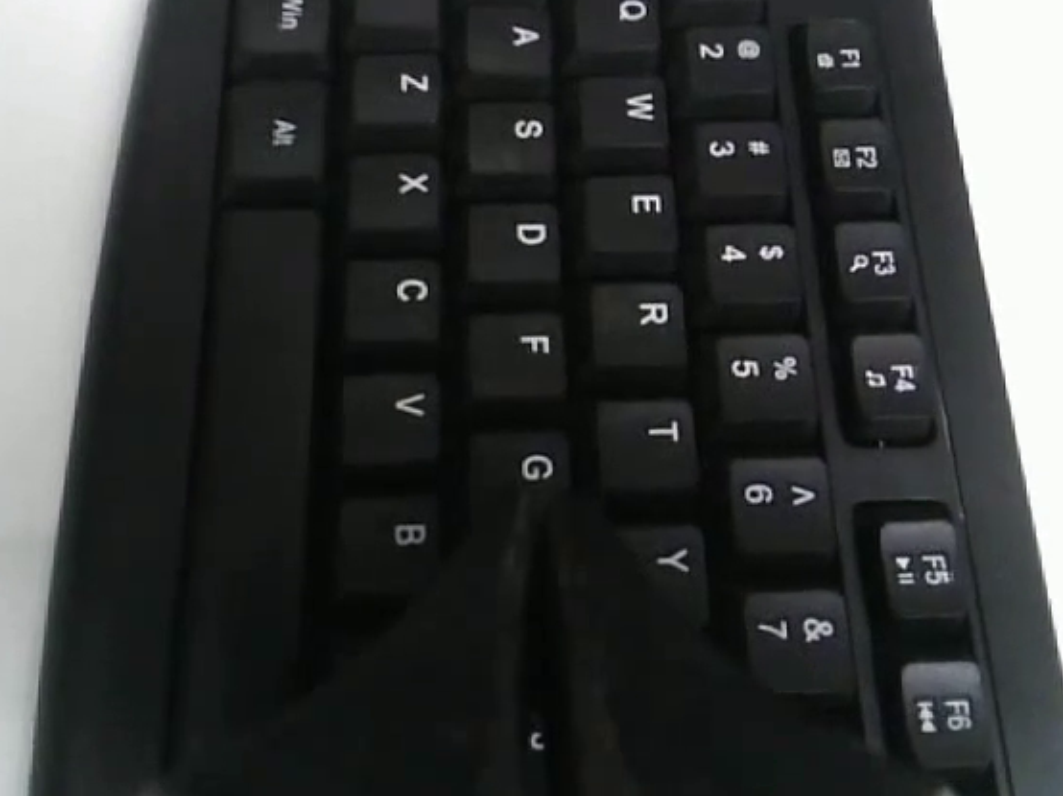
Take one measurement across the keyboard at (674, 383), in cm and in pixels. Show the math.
Physical size ≈ 14.4 cm
Edges: (81, 383), (1002, 383)
Apparent size = 1002 - 81 = 921 px
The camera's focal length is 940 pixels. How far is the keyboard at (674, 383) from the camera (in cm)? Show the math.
Distance = focal length × physical size / apparent size = 940 × 14.4 / 921 = 14.7 cm
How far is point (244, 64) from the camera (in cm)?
16.2
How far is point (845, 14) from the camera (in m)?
0.168
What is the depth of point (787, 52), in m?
0.165
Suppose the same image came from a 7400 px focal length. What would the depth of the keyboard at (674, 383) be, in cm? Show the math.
Distance = focal length × physical size / apparent size = 7400 × 14.4 / 921 = 115.7 cm
